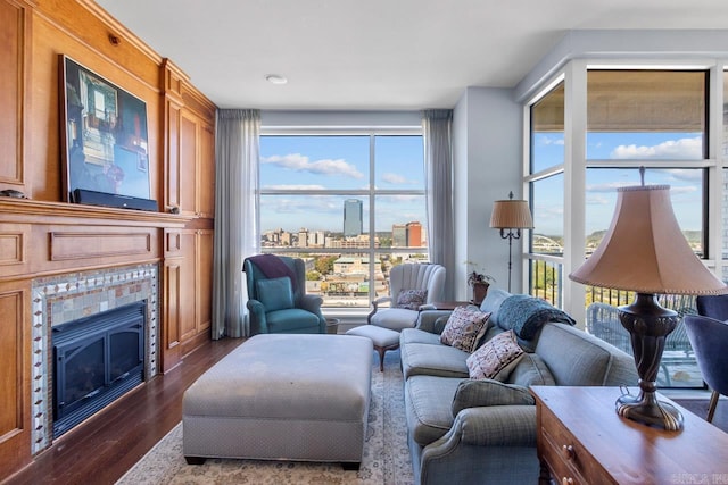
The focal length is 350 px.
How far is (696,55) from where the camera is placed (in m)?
2.78

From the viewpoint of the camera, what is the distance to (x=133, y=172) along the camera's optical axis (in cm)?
286

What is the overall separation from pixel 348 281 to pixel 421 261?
102 centimetres

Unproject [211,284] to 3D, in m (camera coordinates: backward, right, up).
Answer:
(-4.41, -1.92, -0.53)

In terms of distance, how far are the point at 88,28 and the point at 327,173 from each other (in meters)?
2.77

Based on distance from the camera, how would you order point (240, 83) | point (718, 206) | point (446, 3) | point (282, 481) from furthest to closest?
point (240, 83)
point (718, 206)
point (446, 3)
point (282, 481)

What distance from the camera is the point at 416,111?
4512 millimetres

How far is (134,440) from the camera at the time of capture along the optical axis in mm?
2219

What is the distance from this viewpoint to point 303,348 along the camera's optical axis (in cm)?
253

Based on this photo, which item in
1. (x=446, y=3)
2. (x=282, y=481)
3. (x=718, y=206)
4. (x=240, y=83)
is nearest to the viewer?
(x=282, y=481)

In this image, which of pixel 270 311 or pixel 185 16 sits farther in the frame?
pixel 270 311

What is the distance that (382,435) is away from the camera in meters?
2.27

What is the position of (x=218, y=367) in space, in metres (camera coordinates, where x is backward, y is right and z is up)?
(-2.18, -0.90, -0.78)

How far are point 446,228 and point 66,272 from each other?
366cm

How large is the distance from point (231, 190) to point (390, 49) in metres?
2.59

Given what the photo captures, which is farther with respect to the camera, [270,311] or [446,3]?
[270,311]

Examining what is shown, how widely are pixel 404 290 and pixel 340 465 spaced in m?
2.38

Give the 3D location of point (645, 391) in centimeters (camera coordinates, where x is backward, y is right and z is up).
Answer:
(-116, 93, -49)

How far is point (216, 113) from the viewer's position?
14.5 ft

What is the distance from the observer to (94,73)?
2467mm

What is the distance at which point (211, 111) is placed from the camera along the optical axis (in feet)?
14.2

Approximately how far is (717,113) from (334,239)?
390cm

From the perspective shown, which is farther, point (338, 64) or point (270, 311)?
point (270, 311)
